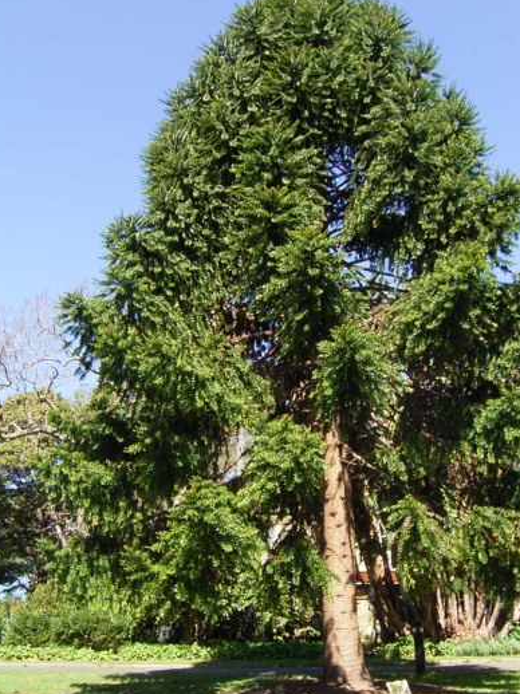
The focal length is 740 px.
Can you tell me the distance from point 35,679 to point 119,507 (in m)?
7.72

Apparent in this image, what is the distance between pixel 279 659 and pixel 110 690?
6830mm

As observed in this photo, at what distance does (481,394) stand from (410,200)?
129 inches

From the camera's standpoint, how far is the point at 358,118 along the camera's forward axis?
12725 millimetres

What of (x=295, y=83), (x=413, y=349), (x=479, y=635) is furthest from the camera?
(x=479, y=635)

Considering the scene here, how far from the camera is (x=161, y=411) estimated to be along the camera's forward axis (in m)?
10.6

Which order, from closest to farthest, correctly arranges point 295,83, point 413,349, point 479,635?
point 413,349, point 295,83, point 479,635

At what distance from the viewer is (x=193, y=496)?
8.79 meters

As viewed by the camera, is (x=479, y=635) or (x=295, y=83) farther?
(x=479, y=635)

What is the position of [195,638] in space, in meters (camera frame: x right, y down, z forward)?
(-1.87, 8.39, 21.18)

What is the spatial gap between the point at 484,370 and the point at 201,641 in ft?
50.2

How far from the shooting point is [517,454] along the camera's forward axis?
10139 mm

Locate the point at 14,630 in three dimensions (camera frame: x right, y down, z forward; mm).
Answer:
(-7701, 8879, 23181)

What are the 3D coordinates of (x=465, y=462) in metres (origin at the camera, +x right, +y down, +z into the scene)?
(3.21, 1.81, 11.41)

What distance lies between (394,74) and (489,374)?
5.46 meters

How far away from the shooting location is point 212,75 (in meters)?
13.5

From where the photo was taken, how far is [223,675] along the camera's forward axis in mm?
16478

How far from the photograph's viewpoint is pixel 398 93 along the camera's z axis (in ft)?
39.7

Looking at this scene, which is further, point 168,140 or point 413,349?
point 168,140

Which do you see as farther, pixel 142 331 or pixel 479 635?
pixel 479 635

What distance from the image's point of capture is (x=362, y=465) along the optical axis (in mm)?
12348

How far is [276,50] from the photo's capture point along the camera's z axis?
13291 millimetres

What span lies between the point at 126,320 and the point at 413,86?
19.8ft
